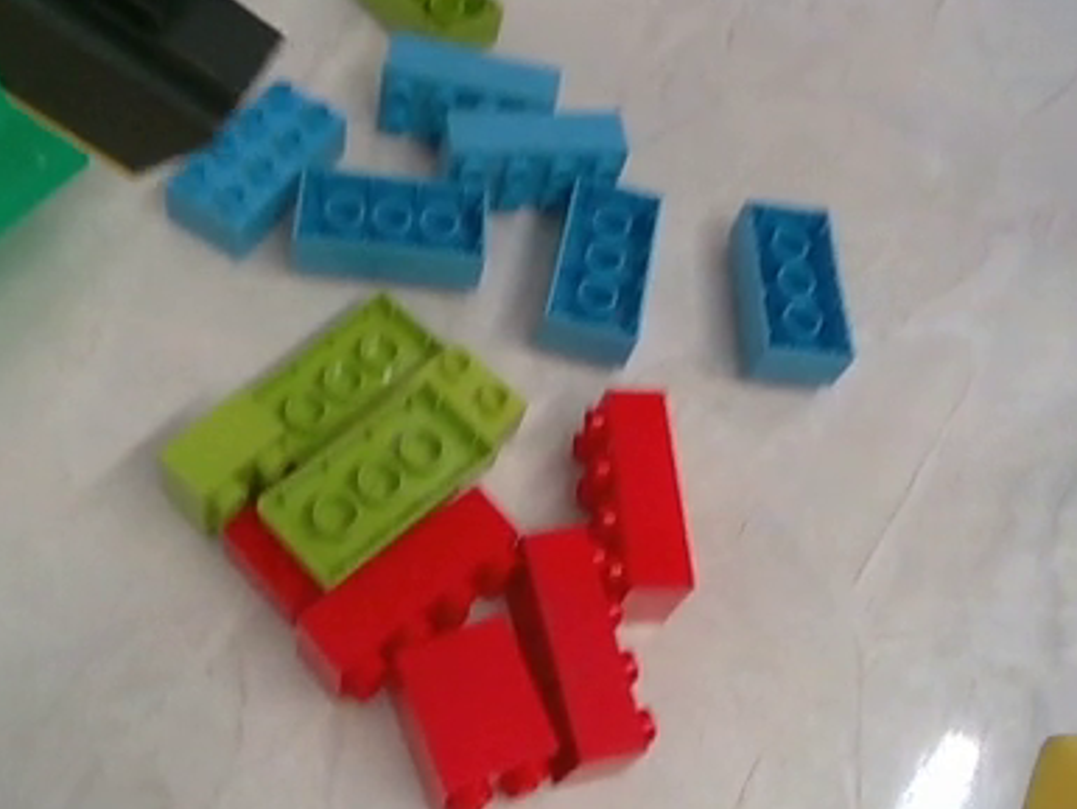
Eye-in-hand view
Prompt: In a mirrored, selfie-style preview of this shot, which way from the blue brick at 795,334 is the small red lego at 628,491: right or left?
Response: Right

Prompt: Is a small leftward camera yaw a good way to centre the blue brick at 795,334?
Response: No

